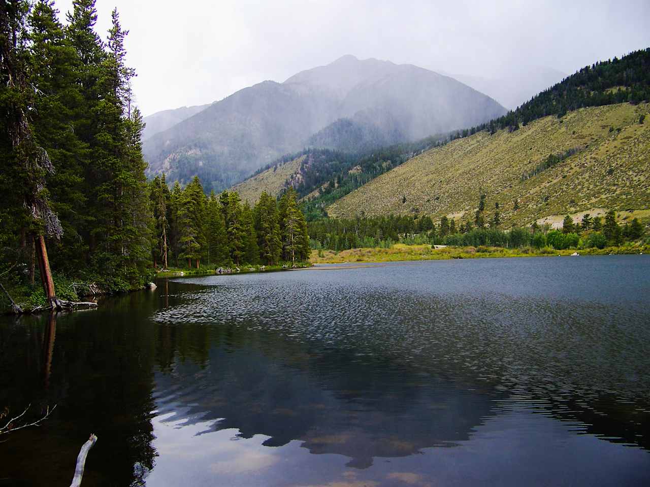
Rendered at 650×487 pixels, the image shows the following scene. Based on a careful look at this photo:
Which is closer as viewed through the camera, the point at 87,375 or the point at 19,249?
the point at 87,375

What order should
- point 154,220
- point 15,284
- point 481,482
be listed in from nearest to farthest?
1. point 481,482
2. point 15,284
3. point 154,220

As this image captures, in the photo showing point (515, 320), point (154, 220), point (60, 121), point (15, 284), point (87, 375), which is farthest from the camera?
point (154, 220)

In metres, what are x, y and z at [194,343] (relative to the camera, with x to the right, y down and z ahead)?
(-6.87, 5.29, 20.56)

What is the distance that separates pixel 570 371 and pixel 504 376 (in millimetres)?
2688

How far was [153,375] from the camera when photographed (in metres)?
15.1

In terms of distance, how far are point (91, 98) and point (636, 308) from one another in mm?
51456

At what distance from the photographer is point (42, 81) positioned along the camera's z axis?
3203 centimetres

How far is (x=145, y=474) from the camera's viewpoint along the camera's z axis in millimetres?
8117

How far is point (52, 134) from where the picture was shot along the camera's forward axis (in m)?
33.2

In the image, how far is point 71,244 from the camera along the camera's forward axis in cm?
3797

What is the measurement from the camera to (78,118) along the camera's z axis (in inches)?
1542

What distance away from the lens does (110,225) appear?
130ft

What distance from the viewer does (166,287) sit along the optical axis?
5306 cm

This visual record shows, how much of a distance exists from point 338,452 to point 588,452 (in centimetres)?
564

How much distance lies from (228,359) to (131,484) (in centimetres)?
974

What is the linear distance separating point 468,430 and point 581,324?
1723cm

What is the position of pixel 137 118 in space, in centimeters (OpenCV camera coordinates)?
(-2426, -1612, 5038)

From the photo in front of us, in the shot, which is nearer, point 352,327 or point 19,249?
point 352,327

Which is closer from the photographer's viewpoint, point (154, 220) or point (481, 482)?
point (481, 482)

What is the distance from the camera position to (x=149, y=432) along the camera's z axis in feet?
33.3

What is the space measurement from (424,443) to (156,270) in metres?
76.3

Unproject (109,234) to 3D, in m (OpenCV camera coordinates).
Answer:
(-22.11, -0.96, 39.97)
